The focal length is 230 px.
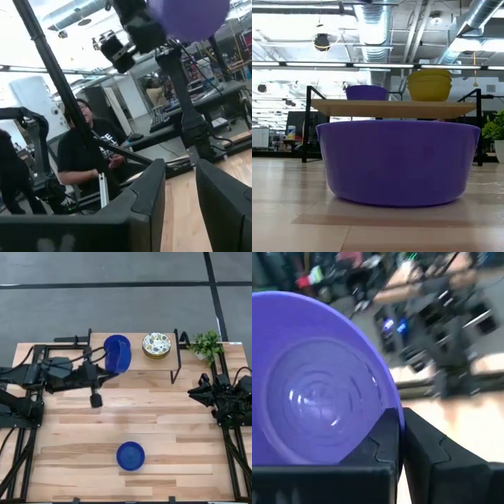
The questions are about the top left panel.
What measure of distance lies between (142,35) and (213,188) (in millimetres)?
361

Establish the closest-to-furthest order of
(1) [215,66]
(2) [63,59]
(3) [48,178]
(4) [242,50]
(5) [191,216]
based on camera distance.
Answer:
(5) [191,216]
(3) [48,178]
(1) [215,66]
(4) [242,50]
(2) [63,59]

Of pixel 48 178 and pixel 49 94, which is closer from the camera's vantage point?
pixel 48 178

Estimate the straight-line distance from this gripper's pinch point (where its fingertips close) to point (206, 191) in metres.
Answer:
0.02

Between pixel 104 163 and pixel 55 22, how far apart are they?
11.223 ft

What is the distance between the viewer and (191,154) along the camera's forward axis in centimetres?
77.3

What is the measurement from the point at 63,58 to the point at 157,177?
14.851 feet

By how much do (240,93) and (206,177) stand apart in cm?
117.9

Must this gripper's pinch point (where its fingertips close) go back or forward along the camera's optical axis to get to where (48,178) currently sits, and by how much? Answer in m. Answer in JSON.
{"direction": "forward", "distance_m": 0.798}

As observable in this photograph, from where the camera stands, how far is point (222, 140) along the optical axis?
2.585ft

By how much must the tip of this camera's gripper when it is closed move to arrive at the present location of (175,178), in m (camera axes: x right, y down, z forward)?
(0.141, 0.158, 0.643)

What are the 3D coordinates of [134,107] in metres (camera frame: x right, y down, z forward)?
(0.185, -0.349, 4.495)

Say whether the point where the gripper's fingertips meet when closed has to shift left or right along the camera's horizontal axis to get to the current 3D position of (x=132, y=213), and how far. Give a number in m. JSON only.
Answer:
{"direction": "left", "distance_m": 0.024}

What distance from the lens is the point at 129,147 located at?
1324 mm

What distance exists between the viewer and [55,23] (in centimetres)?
363.8

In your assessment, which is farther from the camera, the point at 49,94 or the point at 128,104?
the point at 128,104

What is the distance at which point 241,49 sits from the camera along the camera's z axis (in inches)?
141.55

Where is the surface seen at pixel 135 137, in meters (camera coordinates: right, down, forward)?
(0.060, 0.069, 1.368)

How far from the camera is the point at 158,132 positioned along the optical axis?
1.29m

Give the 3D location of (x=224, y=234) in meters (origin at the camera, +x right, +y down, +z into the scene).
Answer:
(0.031, 0.035, 0.069)

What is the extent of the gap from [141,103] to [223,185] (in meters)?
4.42

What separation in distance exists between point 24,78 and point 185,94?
3.60m

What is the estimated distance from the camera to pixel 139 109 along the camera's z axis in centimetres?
447.8

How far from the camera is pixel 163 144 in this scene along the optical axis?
4.200 ft

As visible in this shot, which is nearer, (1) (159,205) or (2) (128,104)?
(1) (159,205)

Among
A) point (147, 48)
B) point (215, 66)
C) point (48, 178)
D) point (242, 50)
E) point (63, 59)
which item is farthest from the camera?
point (63, 59)

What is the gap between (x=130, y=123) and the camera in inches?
178.05
